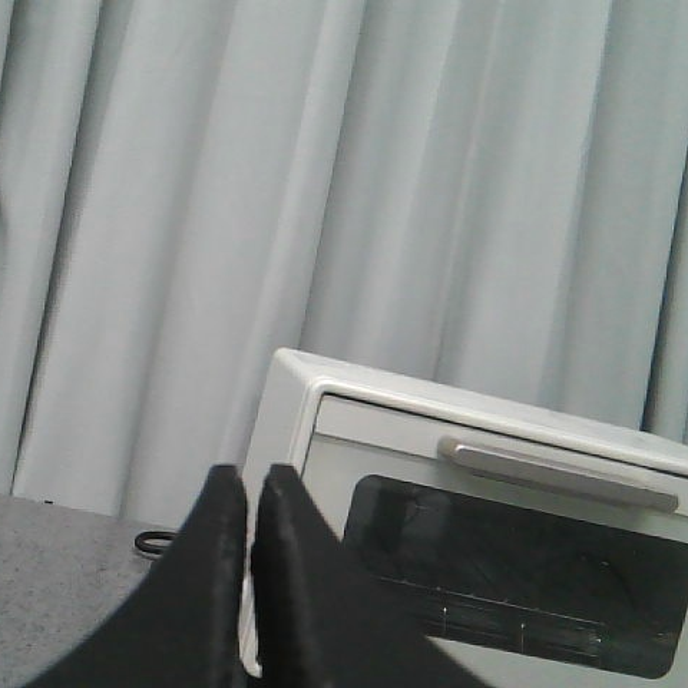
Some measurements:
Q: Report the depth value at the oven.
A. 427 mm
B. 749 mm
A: A
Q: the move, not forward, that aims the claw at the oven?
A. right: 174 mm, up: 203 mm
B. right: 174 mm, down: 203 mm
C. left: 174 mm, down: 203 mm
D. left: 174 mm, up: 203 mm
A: B
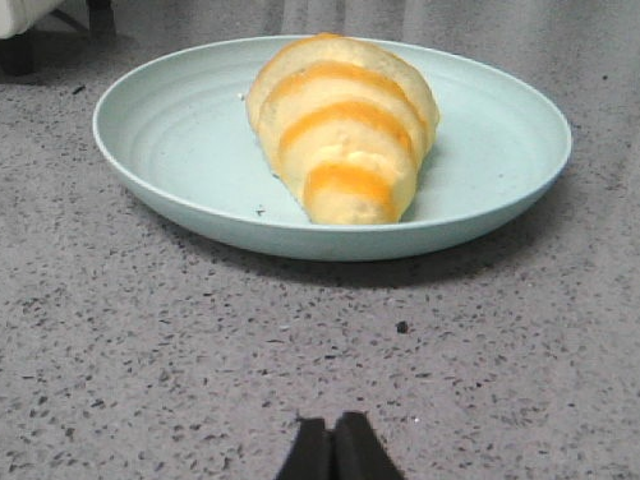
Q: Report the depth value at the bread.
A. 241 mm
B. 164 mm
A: A
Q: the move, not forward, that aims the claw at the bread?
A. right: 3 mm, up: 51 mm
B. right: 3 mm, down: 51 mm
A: A
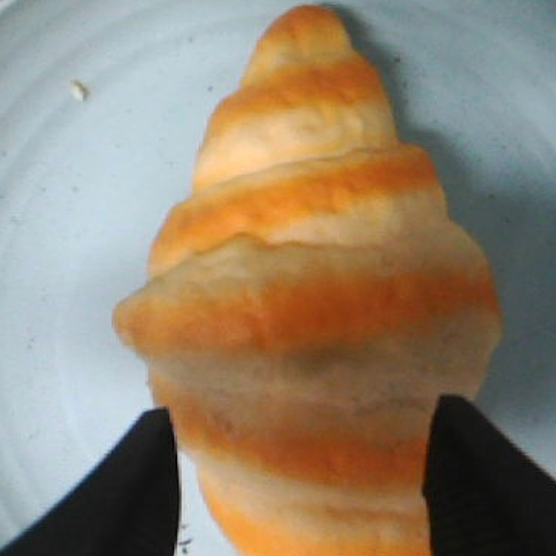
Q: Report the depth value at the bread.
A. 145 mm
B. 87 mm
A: A
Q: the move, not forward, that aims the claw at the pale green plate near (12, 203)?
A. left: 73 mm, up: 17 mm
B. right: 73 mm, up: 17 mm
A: A
